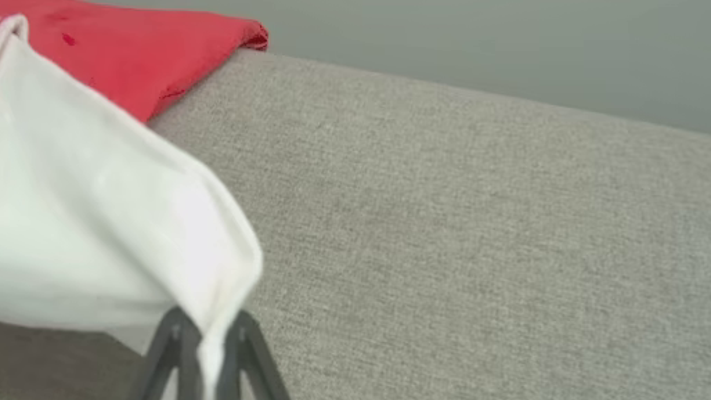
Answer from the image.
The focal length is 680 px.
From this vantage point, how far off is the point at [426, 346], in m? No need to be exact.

0.22 meters

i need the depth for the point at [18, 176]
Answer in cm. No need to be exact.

13 centimeters

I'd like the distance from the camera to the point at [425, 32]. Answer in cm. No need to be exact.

53 centimeters

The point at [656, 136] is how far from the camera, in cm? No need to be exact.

35 centimeters

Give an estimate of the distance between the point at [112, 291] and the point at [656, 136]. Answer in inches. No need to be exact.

12 inches

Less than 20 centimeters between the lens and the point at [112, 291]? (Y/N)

Y

